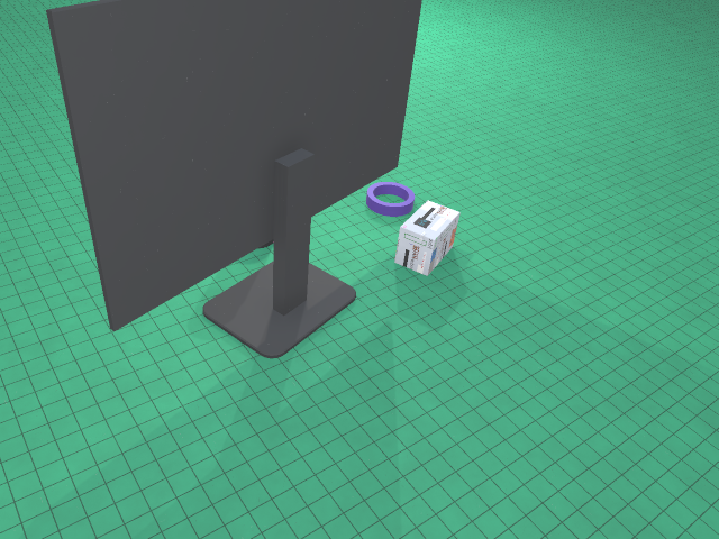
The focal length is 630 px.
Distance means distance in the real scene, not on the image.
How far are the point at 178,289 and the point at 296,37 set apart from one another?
354 millimetres

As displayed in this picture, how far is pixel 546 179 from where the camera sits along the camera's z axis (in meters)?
1.492

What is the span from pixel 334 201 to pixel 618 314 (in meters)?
0.540

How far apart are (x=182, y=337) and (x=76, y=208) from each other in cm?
43.0

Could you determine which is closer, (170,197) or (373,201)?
(170,197)

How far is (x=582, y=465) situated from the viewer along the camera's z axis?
2.785 feet

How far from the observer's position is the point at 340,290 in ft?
3.537

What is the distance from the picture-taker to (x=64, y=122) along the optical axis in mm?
1488

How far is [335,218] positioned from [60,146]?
65.1cm

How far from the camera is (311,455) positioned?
2.695 ft

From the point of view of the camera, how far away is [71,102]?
0.585 meters

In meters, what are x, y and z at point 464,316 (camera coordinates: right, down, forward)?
(0.179, 0.079, 1.070)

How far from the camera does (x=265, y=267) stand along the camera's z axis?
110.8 centimetres

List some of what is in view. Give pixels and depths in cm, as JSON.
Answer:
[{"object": "monitor", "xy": [229, 144], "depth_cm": 77.8}, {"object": "box", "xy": [426, 237], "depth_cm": 110.5}]

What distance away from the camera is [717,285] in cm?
121.1

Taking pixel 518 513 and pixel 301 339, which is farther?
pixel 301 339

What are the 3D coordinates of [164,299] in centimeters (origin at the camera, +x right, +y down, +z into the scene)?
(-25.0, 3.8, 80.7)

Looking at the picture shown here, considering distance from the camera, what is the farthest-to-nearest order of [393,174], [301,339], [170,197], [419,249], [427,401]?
[393,174], [419,249], [301,339], [427,401], [170,197]
